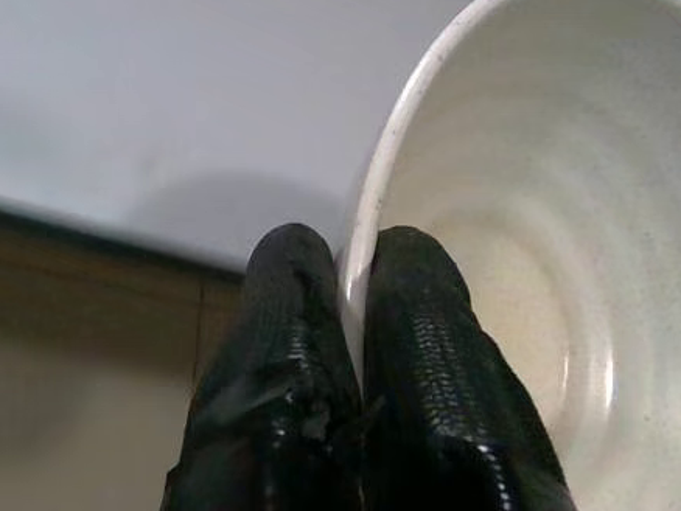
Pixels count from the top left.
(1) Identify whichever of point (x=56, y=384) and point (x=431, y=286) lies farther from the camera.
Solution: Point (x=56, y=384)
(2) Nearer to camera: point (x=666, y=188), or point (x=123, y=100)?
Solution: Point (x=666, y=188)
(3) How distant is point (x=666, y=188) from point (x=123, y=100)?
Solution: 9 inches
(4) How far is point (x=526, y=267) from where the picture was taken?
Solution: 7 inches
